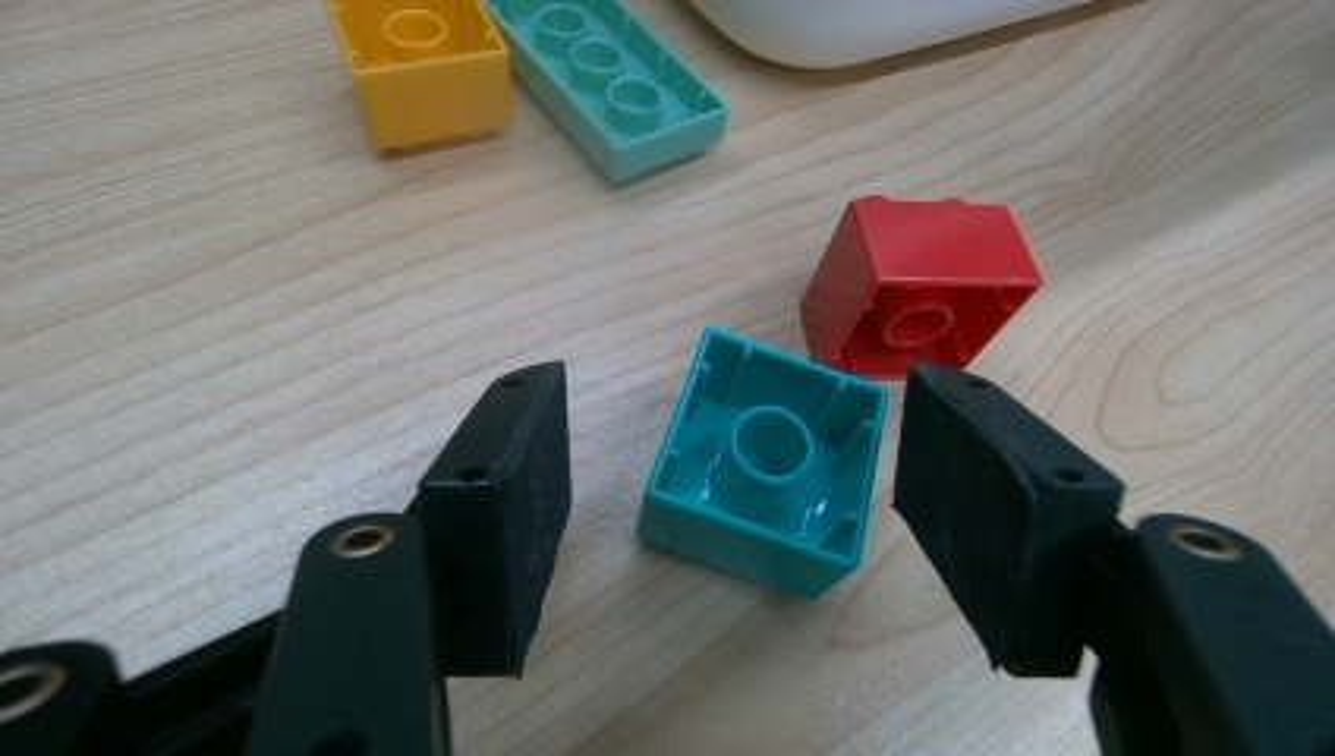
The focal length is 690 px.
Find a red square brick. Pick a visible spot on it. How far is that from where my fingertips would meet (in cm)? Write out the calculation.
Where the fingertips would meet: pixel (726, 424), depth ≈ 11.4 cm
Red square brick: pixel (920, 285), depth ≈ 11.5 cm
Forward = object depth - fingertip depth = 11.5 - 11.4 = 0.1 cm
Right of the fingertips ≈ 3.3 cm
Down from the fingertips ≈ -2.3 cm
Total distance = √(forward² + right² + down²) = √(0.1² + 3.3² + (-2.3)²) = 4.0 cm
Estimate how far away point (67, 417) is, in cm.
11.3
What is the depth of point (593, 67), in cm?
16.9
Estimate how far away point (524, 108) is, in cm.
16.8
